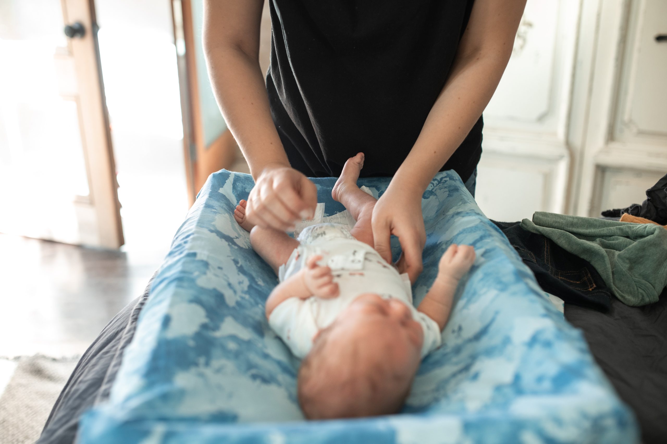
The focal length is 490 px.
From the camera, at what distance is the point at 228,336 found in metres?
0.61

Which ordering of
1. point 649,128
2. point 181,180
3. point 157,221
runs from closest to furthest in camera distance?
point 649,128 → point 157,221 → point 181,180

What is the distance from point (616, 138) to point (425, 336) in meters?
1.90

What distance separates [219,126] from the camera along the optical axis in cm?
345

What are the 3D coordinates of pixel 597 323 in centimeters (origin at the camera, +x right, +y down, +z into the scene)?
(45, 17, 85)

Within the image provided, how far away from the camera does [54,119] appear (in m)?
2.39

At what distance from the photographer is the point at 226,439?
0.40 meters

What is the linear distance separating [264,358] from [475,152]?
2.29ft

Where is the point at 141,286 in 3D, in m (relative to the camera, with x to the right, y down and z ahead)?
(-0.85, 0.28, 2.16)

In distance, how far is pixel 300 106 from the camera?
0.98 meters

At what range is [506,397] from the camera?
1.61ft

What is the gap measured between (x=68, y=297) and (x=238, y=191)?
4.62 ft

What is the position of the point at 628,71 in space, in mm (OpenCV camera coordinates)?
(1217, -620, 2027)

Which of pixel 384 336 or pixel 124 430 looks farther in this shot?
pixel 384 336

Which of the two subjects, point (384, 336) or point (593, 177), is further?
point (593, 177)

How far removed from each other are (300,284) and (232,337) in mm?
165

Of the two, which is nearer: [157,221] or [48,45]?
[48,45]

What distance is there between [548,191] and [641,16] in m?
0.80

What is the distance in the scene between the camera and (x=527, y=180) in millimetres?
2352

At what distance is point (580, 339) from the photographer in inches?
20.4

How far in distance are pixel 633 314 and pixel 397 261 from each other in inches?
16.8

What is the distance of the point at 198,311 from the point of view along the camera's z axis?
0.60 meters

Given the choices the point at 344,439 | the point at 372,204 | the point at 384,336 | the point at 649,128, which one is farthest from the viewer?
the point at 649,128
